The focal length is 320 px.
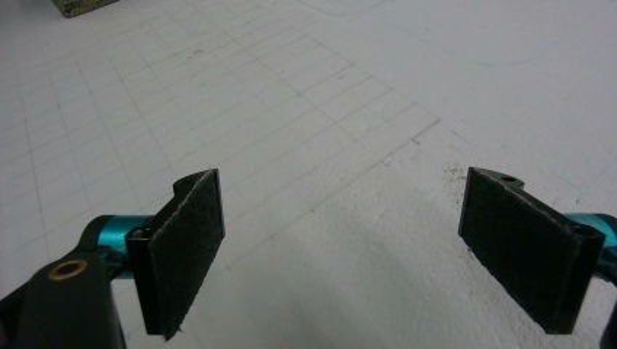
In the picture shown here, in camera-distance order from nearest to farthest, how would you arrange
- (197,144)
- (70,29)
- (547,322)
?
1. (547,322)
2. (197,144)
3. (70,29)

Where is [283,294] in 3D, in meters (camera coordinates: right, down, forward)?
(-0.010, 0.051, 0.133)

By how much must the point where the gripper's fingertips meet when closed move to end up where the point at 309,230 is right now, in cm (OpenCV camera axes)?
(-0.8, 2.0, 3.7)

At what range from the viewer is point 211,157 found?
18.6 cm

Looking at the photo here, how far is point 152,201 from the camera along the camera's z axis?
6.74 inches

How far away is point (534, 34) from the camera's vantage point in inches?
8.91

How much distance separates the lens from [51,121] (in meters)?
0.23

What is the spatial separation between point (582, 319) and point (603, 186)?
6.8 cm

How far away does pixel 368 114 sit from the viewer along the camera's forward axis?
0.19 meters

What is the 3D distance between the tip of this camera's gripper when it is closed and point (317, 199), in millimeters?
48

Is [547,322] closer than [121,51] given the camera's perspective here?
Yes

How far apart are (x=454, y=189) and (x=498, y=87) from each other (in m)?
0.09

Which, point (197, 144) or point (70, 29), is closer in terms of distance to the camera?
point (197, 144)

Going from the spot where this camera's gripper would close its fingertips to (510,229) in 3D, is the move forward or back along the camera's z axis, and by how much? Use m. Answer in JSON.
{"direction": "back", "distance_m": 0.034}

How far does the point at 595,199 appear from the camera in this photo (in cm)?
14.3

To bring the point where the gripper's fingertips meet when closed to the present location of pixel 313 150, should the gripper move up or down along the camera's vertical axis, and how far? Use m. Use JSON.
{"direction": "up", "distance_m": 0.020}

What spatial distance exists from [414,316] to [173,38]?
289 mm

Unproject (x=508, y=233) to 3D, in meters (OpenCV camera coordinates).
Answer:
(0.050, 0.015, 0.078)

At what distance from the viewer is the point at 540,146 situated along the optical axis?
16.5cm

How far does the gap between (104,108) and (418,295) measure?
239 millimetres

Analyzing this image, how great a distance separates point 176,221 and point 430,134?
148 mm

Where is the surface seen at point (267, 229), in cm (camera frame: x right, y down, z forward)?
(-2.0, 2.6, 15.3)

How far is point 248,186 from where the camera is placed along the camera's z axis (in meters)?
0.17

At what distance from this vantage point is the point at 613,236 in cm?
6.8

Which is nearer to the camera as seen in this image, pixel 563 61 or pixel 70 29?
pixel 563 61

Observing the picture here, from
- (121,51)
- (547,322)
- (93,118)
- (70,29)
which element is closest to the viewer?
(547,322)
